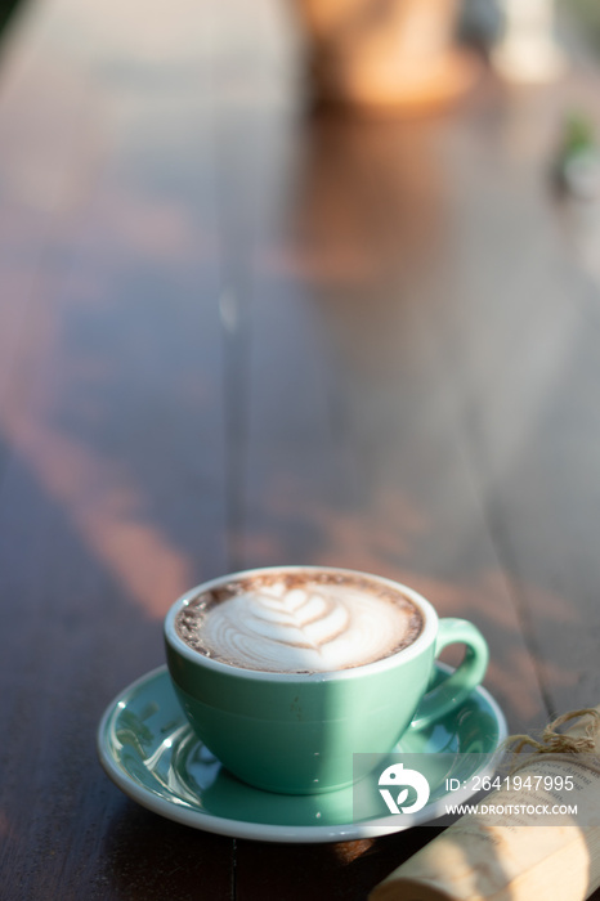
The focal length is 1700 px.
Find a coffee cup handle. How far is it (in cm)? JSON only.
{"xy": [460, 675], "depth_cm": 67.8}
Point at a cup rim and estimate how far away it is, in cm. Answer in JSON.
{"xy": [303, 677], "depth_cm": 60.5}
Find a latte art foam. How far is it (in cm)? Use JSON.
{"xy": [300, 622], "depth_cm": 65.4}
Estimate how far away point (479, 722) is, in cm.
66.4
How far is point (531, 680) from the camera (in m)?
0.737
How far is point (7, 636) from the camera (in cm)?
78.7
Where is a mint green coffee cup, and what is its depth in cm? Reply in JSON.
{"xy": [317, 703], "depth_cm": 60.6}
